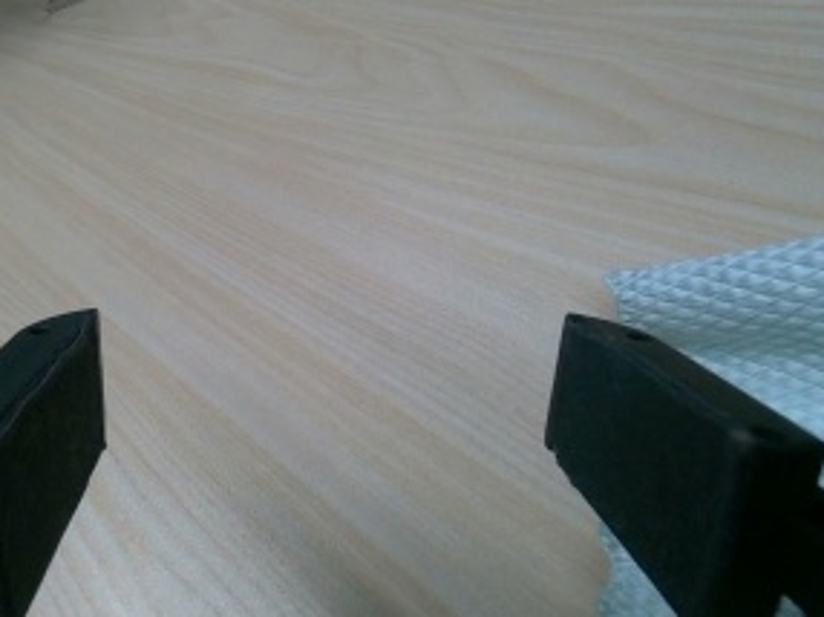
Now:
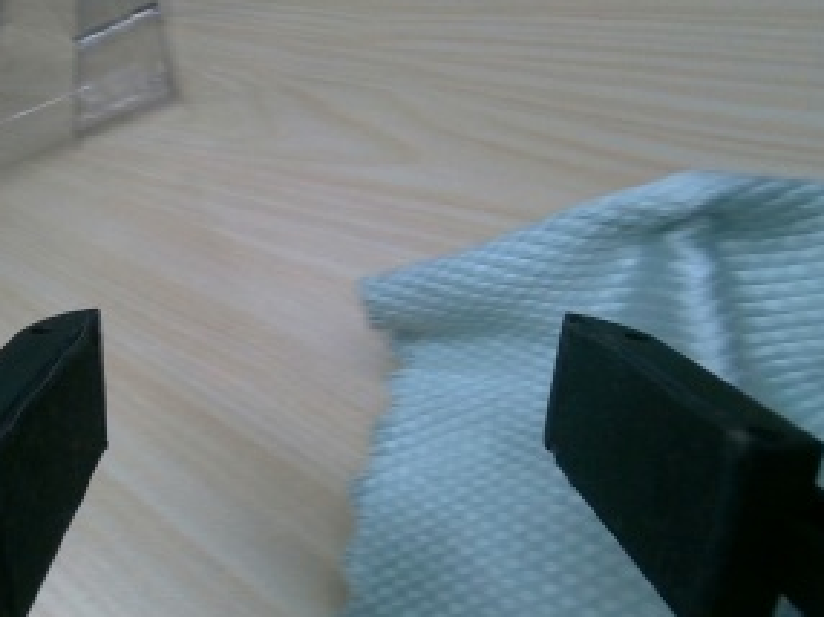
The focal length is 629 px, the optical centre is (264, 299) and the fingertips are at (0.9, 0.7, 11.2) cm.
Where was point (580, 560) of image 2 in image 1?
out of view
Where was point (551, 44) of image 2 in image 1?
out of view
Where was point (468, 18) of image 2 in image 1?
out of view
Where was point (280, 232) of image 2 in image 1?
[482, 215]
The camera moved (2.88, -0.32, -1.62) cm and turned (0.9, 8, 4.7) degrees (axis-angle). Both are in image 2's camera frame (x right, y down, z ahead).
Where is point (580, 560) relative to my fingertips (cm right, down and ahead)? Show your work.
Match in image 1: out of view, so can't triangulate
Estimated depth ~ 11.0 cm
Right of the camera = (x - centre x) * depth / focal length = (580 - 264) * 11.0 / 629 = 5.5 cm
Down from the camera = (y - centre y) * depth / focal length = (560 - 299) * 11.0 / 629 = 4.6 cm
Offset = (right, down, depth) - fingertips = (5.5, 4.6, 11.0) - (0.9, 0.7, 11.2) = (4.6, 3.9, -0.2) cm
Between the fingers? no
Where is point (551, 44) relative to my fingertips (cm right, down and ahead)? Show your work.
Match in image 1: out of view, so can't triangulate
Estimated depth ~ 21.3 cm
Right of the camera = (x - centre x) * depth / focal length = (551 - 264) * 21.3 / 629 = 9.7 cm
Down from the camera = (y - centre y) * depth / focal length = (44 - 299) * 21.3 / 629 = -8.6 cm
Offset = (right, down, depth) - fingertips = (9.7, -8.6, 21.3) - (0.9, 0.7, 11.2) = (8.8, -9.3, 10.1) cm
Between the fingers? no
